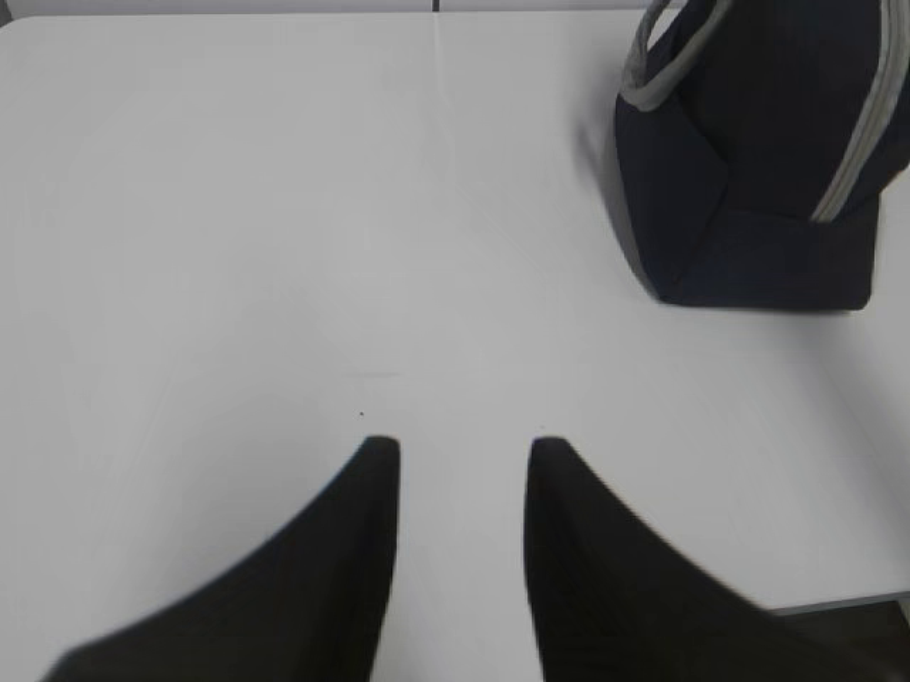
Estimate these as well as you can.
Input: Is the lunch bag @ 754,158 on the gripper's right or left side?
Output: Right
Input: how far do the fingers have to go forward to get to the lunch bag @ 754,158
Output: 299 millimetres
